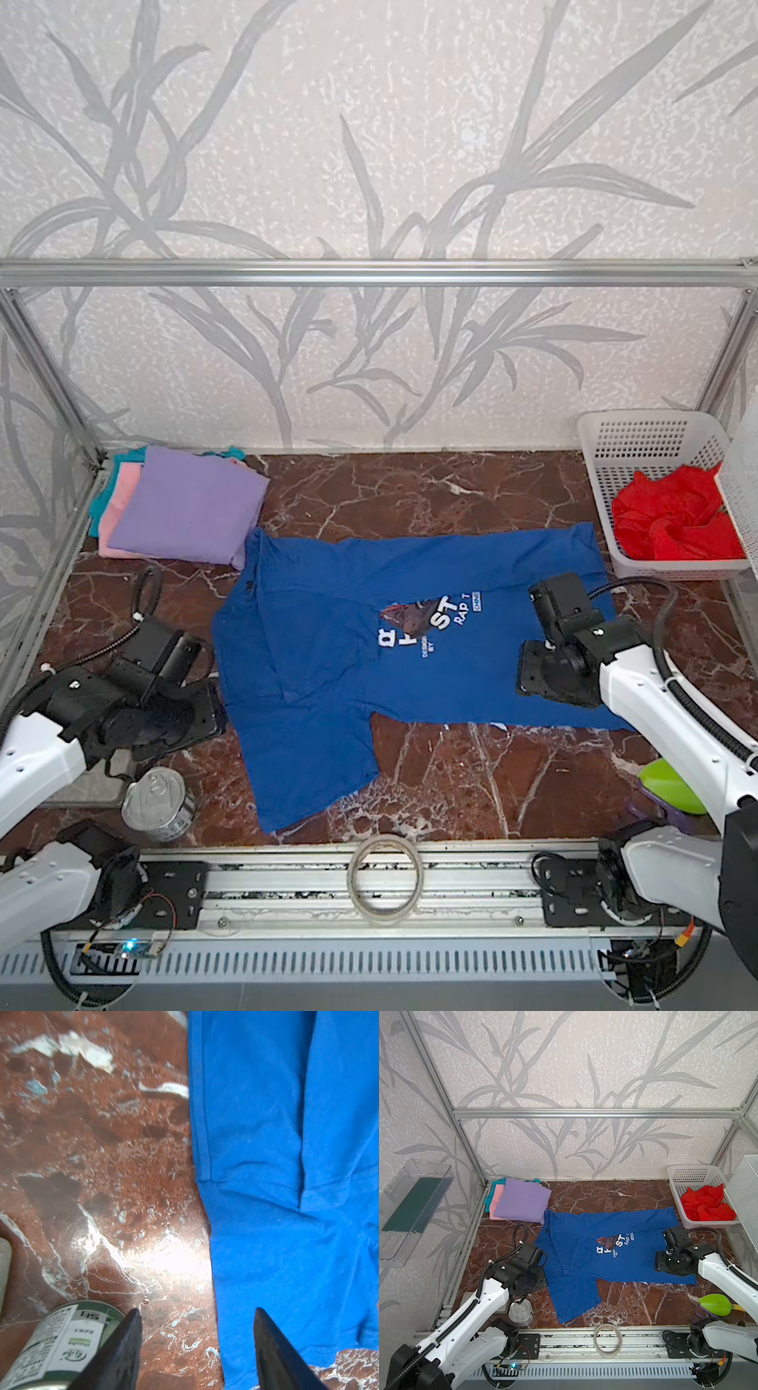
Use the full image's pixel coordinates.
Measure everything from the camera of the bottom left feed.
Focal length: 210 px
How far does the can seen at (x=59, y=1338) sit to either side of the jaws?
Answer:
left 8.0 cm
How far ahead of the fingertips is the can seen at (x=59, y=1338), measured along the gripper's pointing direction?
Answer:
1.7 cm
